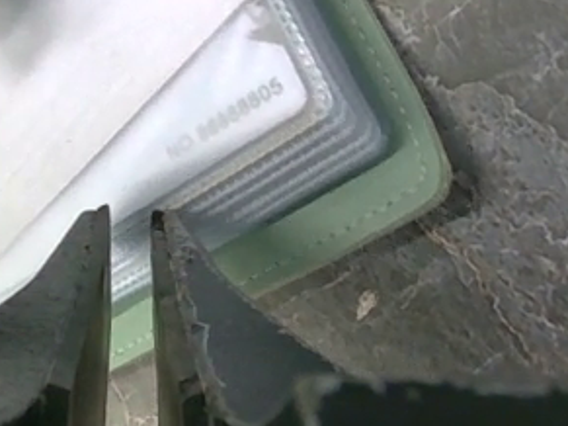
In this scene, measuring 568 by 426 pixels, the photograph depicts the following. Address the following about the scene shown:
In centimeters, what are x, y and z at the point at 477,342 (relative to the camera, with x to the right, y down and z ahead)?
(3.1, 2.1, 15.1)

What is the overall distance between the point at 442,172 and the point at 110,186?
0.188 feet

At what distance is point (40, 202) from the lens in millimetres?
158

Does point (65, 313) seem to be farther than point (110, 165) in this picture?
No

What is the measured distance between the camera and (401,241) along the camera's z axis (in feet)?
0.503

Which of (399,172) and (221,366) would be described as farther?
(399,172)

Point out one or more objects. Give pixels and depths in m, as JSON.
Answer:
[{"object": "whitish credit card", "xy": [96, 51], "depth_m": 0.147}]

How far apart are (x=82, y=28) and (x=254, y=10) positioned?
34 millimetres

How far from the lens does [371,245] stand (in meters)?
0.156

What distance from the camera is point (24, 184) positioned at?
0.160 meters

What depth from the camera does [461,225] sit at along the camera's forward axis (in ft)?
0.488

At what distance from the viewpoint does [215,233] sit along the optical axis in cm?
15.2

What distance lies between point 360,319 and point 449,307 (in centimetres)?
1.6

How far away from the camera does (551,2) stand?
137 mm

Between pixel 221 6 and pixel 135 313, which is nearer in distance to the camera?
pixel 221 6

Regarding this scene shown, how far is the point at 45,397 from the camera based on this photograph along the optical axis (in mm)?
72

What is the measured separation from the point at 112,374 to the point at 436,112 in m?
0.090

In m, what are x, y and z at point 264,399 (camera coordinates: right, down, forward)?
(-0.002, 0.016, 0.073)
